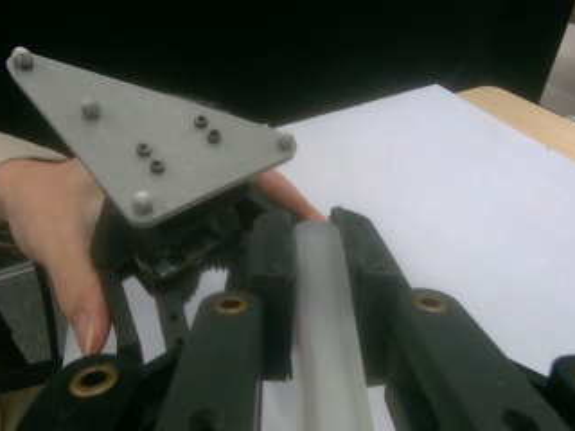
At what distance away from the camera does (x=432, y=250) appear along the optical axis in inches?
12.94

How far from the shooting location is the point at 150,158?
128 mm

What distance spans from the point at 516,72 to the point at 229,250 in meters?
1.47

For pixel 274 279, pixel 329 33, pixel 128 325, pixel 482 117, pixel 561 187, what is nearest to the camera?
pixel 274 279

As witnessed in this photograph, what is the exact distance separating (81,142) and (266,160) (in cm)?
6.1

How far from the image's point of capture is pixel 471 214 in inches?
14.06

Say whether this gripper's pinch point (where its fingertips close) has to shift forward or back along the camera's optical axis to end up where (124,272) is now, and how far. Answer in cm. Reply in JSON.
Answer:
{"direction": "forward", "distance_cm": 4.8}

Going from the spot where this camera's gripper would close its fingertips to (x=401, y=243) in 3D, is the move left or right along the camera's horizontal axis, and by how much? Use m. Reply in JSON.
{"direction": "right", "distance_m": 0.092}

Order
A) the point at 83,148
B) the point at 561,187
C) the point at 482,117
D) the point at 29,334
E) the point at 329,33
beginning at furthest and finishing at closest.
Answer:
the point at 29,334 > the point at 329,33 > the point at 482,117 > the point at 561,187 > the point at 83,148

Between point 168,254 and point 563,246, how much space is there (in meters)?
0.31

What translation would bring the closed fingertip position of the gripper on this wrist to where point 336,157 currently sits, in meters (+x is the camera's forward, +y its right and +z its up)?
(0.338, 0.051, 0.074)

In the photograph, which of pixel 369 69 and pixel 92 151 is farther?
pixel 369 69

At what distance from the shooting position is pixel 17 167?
213 mm

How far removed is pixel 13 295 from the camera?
139.5 cm

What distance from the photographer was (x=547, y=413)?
0.153 ft

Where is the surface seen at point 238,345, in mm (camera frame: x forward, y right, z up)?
(60, -8, -20)

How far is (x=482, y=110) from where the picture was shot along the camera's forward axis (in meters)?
0.49

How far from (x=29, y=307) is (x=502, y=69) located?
1.84 meters

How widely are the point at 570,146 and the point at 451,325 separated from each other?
492 mm

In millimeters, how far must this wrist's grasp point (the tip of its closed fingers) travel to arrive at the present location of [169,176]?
51

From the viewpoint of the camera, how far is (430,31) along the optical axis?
46.54 inches

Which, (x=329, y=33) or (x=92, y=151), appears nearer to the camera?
(x=92, y=151)

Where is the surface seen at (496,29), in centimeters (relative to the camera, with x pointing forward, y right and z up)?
(129.1, 68.4, 60.9)

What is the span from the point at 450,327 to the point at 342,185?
35.0cm

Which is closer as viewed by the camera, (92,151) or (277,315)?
(277,315)

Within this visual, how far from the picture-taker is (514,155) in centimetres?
41.6

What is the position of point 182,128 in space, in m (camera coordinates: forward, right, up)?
(0.134, -0.036, 0.030)
